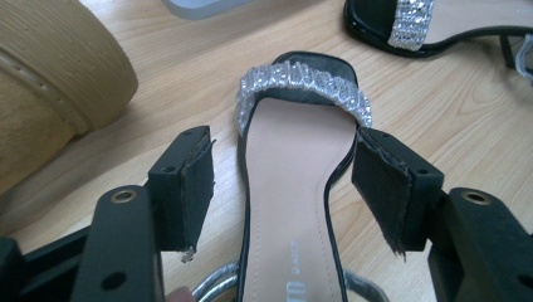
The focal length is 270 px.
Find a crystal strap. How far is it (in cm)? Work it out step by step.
Position in the image: (410, 15)
Edge pixels: (394, 19), (427, 27)
Size in the image = sqrt((427 - 394)**2 + (27 - 19)**2) = 34 px
True size ~ 2.9 cm
Distance = focal length * true size / size in the image = 270 * 2.9 / 34 = 23.0 cm
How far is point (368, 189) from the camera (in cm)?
9.8
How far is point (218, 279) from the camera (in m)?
0.125
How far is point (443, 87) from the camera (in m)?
0.263
